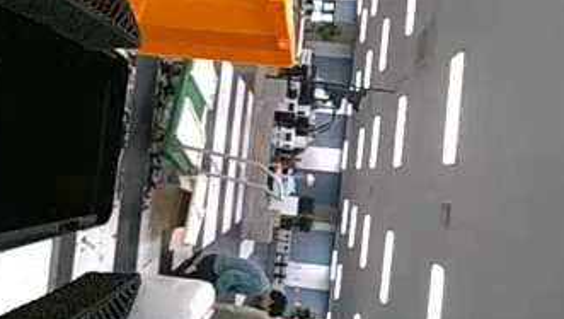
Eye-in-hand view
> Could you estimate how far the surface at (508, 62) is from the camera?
321.0 cm
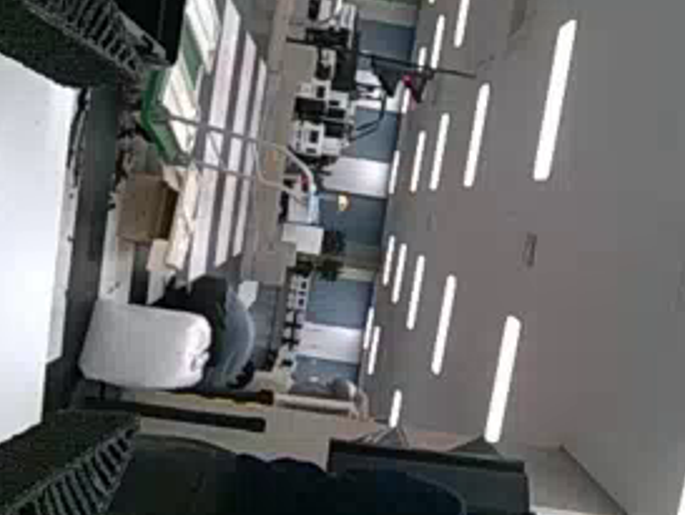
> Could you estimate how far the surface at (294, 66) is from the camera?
681.3 cm
